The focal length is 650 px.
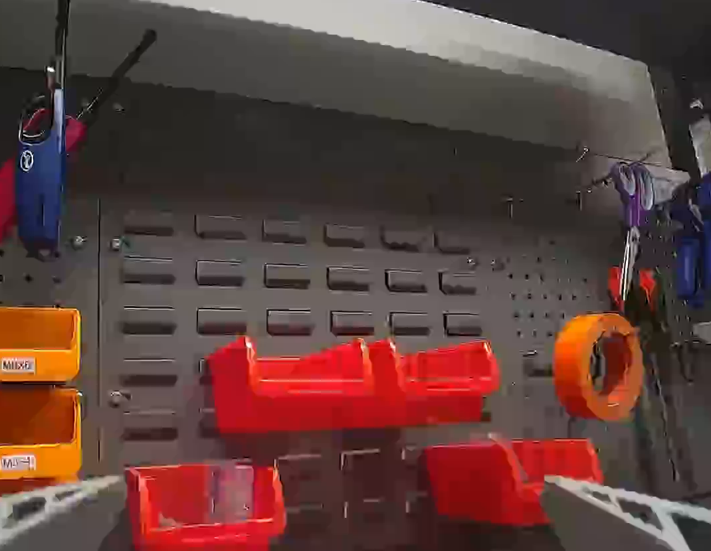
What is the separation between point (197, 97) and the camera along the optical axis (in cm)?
70.7

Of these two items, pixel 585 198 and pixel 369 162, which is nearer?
pixel 369 162

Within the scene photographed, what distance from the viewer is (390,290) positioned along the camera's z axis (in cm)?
74.3

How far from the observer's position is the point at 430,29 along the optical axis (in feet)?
3.42

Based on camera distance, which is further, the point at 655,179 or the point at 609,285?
the point at 655,179

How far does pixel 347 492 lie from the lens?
2.152ft

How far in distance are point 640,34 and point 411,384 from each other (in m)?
0.74

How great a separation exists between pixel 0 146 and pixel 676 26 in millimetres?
926

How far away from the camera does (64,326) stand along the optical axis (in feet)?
1.77

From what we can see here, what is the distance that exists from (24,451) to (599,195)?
0.81 metres

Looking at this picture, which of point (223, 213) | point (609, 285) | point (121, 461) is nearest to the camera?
point (121, 461)

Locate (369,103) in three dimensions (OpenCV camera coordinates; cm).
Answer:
(2.3, -25.2, 94.8)

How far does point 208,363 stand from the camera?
2.012 feet

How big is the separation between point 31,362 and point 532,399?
57.1 centimetres

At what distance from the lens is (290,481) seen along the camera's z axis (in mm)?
634

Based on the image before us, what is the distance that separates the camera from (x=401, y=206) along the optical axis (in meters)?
0.78

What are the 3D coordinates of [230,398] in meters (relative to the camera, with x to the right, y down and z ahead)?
(-0.107, 0.106, 0.551)

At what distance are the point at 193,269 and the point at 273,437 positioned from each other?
0.19 metres

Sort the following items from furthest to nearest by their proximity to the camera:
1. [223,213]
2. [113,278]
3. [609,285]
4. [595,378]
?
[609,285] → [595,378] → [223,213] → [113,278]

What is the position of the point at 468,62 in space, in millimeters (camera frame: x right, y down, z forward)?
(188, -350, 1059)

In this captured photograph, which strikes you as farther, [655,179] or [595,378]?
[655,179]

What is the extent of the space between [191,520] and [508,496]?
0.28m

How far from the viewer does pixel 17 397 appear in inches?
20.62
